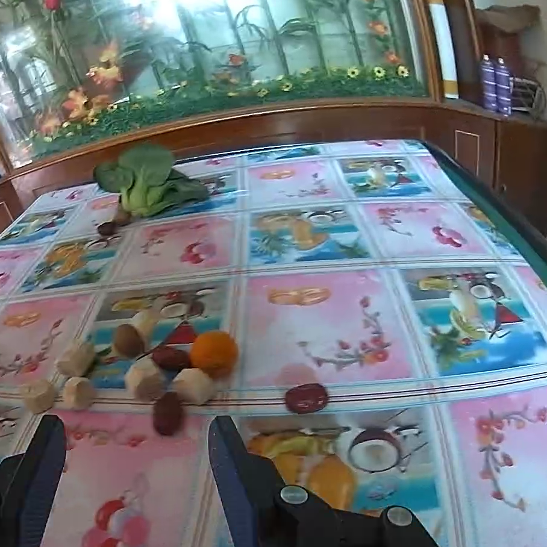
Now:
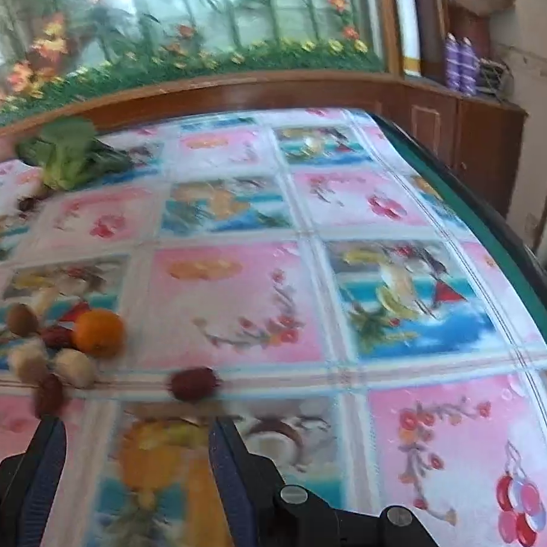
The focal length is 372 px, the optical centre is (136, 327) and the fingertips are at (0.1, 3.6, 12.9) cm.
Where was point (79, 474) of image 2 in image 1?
[202, 485]
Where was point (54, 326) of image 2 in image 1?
[161, 347]
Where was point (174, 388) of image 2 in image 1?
[288, 403]
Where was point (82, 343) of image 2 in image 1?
[199, 363]
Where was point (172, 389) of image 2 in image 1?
[286, 404]
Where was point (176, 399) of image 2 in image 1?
[291, 412]
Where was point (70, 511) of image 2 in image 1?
[198, 520]
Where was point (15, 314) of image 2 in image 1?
[123, 334]
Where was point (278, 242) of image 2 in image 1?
[360, 270]
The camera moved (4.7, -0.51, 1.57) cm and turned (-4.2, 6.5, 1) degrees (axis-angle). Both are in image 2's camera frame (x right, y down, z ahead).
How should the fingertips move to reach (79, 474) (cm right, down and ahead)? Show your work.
Match in image 1: (202, 485)
Lens distortion: too large to triangulate
Estimated depth ≈ 18.2 cm
Right of the camera ≈ -3.0 cm
Down from the camera ≈ 7.7 cm
Offset = (right, down, depth) - fingertips = (-3.0, 7.7, 18.2) - (0.1, 3.6, 12.9) = (-3.1, 4.1, 5.3) cm
Between the fingers? no
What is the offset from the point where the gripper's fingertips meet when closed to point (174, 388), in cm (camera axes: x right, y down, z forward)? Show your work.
Match in image 1: (288, 403)
Lens distortion: too large to triangulate
Estimated depth ≈ 19.7 cm
Right of the camera = (x - centre x) × depth / focal length = (174 - 136) × 19.7 / 372 = 2.0 cm
Down from the camera = (y - centre y) × depth / focal length = (388 - 327) × 19.7 / 372 = 3.2 cm
Offset = (right, down, depth) - fingertips = (2.0, 3.2, 19.7) - (0.1, 3.6, 12.9) = (1.9, -0.4, 6.8) cm
Between the fingers? no
